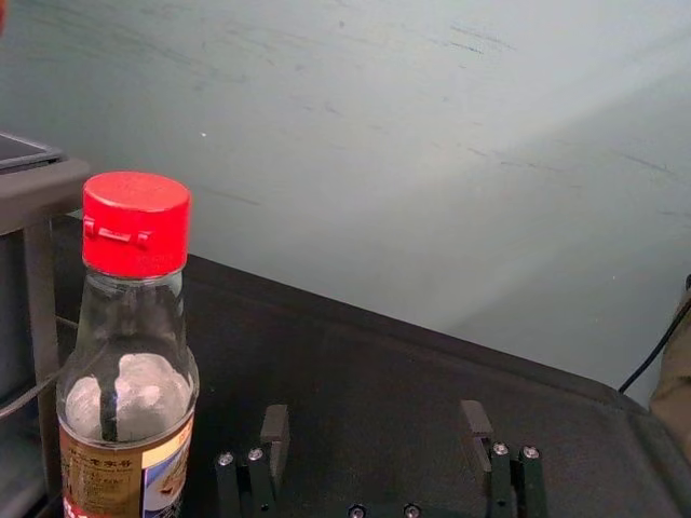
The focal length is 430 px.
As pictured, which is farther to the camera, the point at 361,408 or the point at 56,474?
the point at 361,408

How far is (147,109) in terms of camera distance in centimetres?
67.2

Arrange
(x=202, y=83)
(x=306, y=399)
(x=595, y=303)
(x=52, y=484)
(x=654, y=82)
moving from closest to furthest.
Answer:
(x=52, y=484)
(x=306, y=399)
(x=654, y=82)
(x=202, y=83)
(x=595, y=303)

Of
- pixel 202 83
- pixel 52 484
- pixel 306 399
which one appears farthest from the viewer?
pixel 202 83

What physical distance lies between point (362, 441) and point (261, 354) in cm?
10.1

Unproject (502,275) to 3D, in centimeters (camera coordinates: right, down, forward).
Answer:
(26.2, 2.6, 70.3)

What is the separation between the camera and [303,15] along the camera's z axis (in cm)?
58.3

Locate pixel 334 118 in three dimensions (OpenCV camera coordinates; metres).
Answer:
(-0.016, -0.212, 0.636)

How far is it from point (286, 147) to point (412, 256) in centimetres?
27.1

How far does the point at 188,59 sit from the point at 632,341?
0.851m

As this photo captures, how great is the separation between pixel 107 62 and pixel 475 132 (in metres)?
0.570

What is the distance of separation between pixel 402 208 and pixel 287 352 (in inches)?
15.62

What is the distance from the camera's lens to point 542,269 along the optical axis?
2.257ft

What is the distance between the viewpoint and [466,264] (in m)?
0.705

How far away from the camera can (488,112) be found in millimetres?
600

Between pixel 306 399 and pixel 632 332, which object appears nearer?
pixel 306 399

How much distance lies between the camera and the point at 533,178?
0.629 m

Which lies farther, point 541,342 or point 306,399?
point 541,342

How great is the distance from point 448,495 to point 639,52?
589 millimetres

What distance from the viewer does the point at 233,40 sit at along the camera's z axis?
610 mm

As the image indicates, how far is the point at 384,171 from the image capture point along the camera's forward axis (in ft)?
2.162

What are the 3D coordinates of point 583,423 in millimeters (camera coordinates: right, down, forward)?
(206, 142, 364)

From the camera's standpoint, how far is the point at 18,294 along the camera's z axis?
150 millimetres
